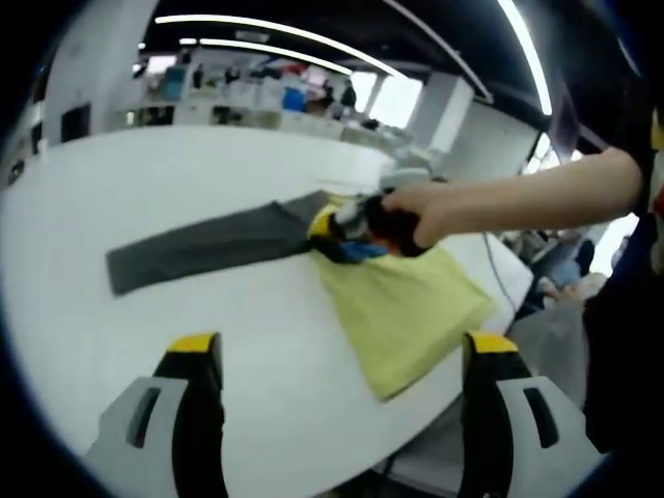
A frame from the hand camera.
The grey sleeve at pixel (208, 249) and the white table at pixel (208, 166) differ in depth, and the closer of them is the grey sleeve.
From the viewpoint of this photo, point (419, 351) is 25 cm away.
Out of point (161, 192) and point (257, 407), closest to the camera is point (257, 407).
Comparing point (245, 377) and point (516, 328), the smaller distance from the camera belongs to point (245, 377).
Measured from the camera, point (379, 88) is 482 cm away.
The camera sees point (405, 97) at a depth of 437 cm.
